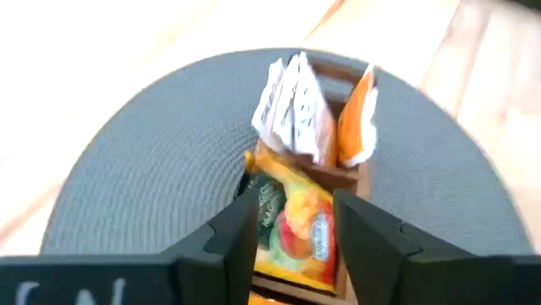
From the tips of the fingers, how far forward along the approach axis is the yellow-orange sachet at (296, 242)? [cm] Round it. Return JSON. {"answer_cm": 3}
